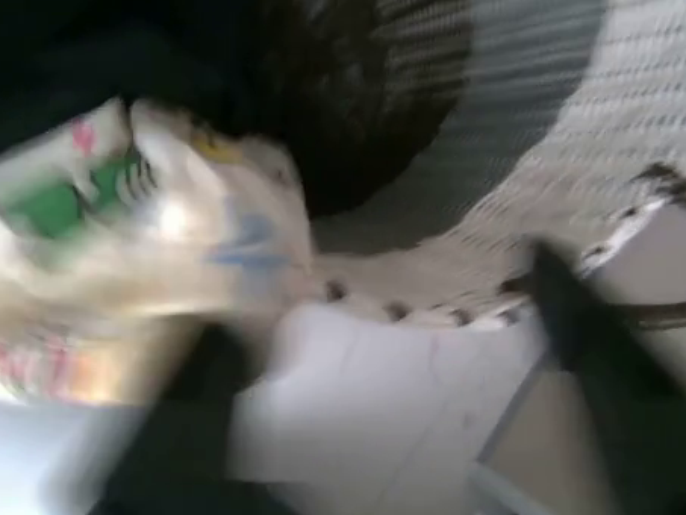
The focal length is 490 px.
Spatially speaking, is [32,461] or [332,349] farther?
[332,349]

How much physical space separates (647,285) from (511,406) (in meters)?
0.350

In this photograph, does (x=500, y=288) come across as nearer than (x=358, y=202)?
Yes

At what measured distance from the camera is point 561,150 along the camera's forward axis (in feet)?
1.287

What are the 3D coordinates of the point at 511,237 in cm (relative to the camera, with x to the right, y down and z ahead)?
(11.4, -1.4, 32.8)

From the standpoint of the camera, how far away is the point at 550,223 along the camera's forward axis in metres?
0.319

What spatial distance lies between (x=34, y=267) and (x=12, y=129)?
0.127 feet

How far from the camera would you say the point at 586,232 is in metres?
0.289

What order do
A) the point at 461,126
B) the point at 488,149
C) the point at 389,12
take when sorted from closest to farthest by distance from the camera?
the point at 488,149, the point at 461,126, the point at 389,12

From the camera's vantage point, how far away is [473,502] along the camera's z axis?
0.952m

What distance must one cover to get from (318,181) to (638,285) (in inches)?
27.30

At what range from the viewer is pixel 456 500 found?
930 millimetres

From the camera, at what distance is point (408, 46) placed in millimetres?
611

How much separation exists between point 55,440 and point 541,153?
61.7 cm

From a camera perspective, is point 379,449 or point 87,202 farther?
point 379,449

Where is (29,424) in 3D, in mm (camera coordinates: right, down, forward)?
(-360, 193, 571)

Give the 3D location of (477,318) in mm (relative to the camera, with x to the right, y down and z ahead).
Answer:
(66, 30, 237)

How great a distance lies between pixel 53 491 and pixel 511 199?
620 millimetres

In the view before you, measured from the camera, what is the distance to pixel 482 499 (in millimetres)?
961

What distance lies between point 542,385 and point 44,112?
0.963m

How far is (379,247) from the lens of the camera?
15.04 inches

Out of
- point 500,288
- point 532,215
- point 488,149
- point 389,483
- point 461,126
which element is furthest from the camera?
point 389,483

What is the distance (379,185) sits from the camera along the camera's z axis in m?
0.551
